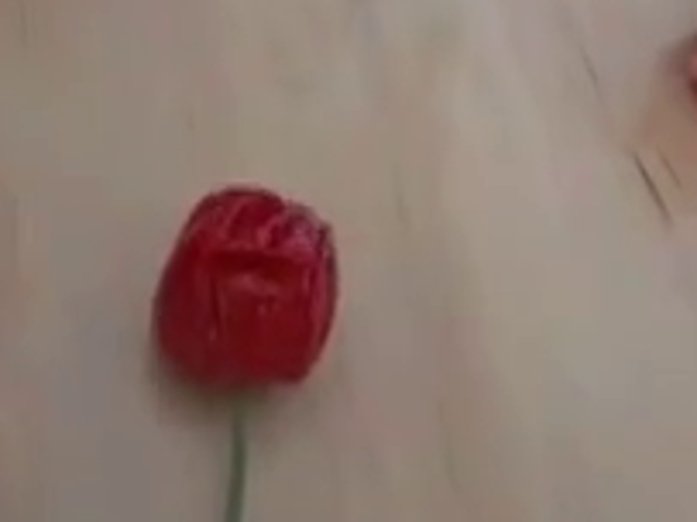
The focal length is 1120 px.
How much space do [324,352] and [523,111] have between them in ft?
0.194

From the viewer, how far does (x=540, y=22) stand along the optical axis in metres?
0.200

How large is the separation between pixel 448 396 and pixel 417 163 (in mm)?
40

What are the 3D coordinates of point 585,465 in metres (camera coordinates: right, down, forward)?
(0.030, 0.027, 0.148)

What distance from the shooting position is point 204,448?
135mm

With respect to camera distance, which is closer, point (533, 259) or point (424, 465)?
point (424, 465)

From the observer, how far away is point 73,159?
0.513ft

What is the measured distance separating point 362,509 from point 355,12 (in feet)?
0.292

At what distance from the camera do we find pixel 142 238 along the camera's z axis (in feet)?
0.497

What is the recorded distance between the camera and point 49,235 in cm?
14.7

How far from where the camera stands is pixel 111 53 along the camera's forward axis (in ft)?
0.559

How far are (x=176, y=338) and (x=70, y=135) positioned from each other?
4.1 centimetres

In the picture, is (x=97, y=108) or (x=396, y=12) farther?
(x=396, y=12)

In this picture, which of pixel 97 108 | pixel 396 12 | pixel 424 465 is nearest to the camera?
pixel 424 465

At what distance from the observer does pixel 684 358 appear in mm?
163

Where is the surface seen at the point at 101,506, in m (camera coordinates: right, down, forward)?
(-0.029, 0.029, 0.126)

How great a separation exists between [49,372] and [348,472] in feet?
0.129

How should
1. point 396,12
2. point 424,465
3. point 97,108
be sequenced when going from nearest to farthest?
1. point 424,465
2. point 97,108
3. point 396,12

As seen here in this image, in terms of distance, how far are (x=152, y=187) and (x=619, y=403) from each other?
0.070m

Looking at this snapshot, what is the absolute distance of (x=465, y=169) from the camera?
0.573 feet

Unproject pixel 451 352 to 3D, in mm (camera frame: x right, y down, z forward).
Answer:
(13, 12, 154)

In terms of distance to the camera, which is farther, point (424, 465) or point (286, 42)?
point (286, 42)

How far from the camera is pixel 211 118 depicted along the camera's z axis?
0.168 metres
